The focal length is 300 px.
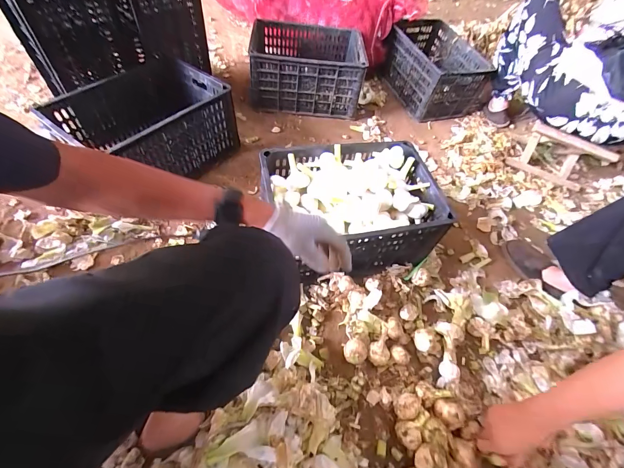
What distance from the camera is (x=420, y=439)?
1.990 ft

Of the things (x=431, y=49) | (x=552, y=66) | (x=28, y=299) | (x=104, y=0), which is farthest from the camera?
(x=431, y=49)

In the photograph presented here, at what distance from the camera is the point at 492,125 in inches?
51.15

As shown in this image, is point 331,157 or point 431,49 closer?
point 331,157

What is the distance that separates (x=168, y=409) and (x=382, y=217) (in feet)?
1.909

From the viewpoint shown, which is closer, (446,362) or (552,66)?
(446,362)

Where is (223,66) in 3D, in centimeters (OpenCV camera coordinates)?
(-41.0, -77.6, 138.5)

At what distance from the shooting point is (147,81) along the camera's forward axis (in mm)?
1020

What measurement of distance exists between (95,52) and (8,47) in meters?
0.689

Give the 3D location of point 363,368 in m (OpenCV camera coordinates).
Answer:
(0.123, 0.323, 0.719)

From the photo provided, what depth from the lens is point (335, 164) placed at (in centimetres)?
83.5

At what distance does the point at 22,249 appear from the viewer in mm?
779

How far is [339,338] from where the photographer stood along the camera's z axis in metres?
0.759

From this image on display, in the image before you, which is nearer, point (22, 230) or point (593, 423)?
point (593, 423)

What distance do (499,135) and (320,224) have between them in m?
1.149

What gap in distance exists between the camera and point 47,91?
119.2 centimetres

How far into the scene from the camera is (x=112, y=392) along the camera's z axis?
31.2cm

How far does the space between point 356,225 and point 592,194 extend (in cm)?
103.5

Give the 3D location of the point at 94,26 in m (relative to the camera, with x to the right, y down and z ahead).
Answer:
(-0.641, -0.610, 0.880)

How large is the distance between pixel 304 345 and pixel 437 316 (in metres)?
0.384

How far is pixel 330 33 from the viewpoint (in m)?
1.276

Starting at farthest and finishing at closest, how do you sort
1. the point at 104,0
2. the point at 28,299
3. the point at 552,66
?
the point at 552,66 → the point at 104,0 → the point at 28,299

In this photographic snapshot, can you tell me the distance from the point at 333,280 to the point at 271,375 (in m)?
0.282
